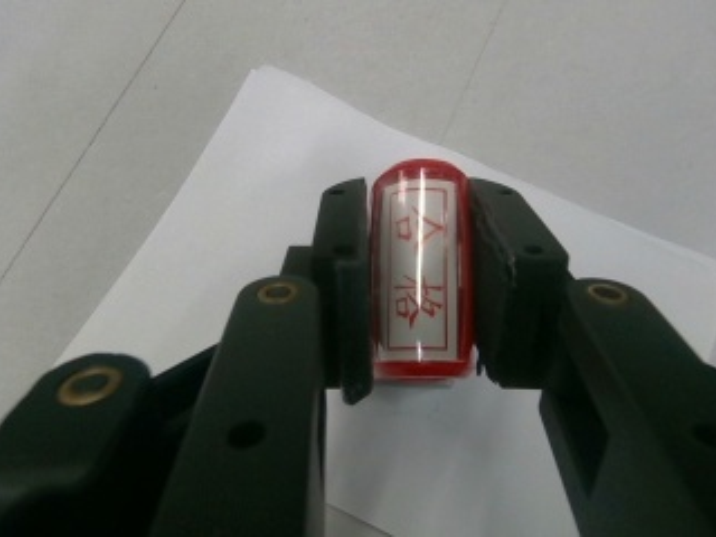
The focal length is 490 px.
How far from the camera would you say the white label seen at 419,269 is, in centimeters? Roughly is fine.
10 cm.

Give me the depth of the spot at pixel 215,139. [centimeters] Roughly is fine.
14 cm.

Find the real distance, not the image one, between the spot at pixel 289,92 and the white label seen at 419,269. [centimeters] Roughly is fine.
8 cm.

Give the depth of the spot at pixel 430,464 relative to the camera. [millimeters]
121 mm.

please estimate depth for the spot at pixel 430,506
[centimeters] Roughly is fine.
12 cm.

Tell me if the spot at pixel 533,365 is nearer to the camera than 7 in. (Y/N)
Y.

